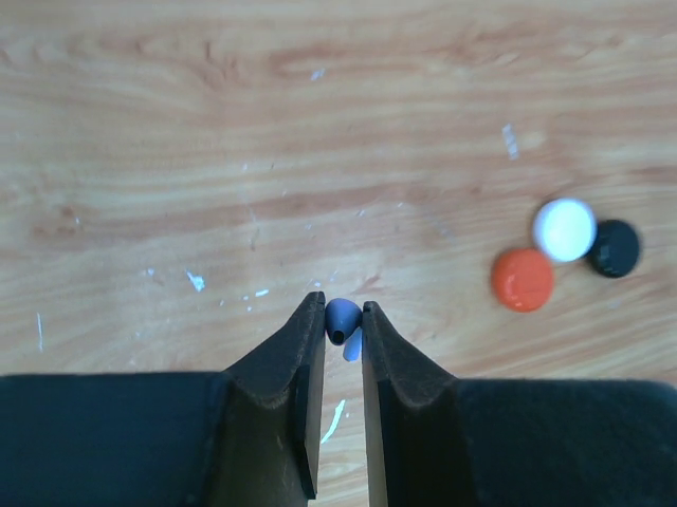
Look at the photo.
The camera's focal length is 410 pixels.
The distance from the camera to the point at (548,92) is 32.7cm.
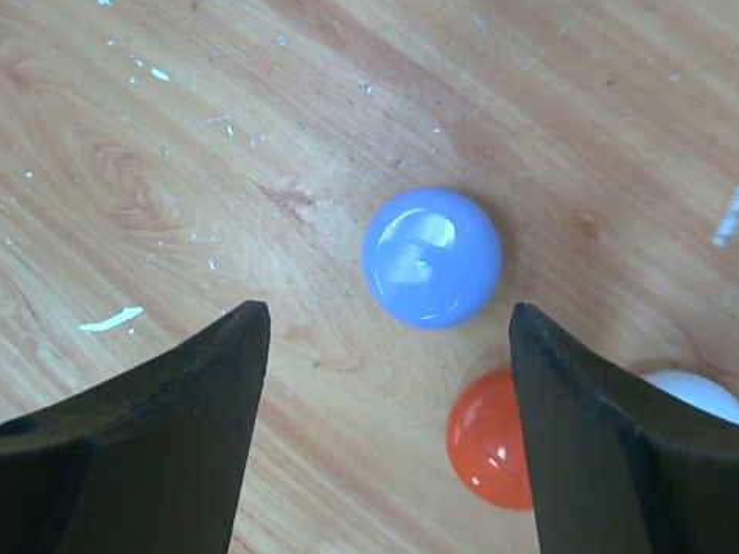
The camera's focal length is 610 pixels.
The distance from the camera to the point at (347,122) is 22.4cm.
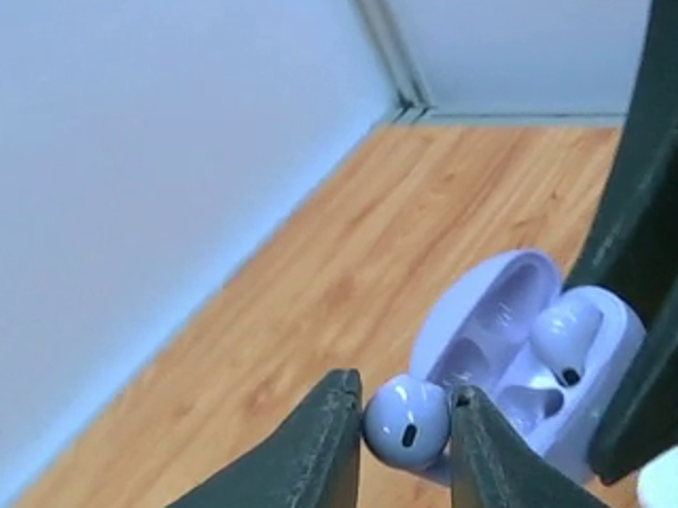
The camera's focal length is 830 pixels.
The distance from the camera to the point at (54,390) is 72.2cm.
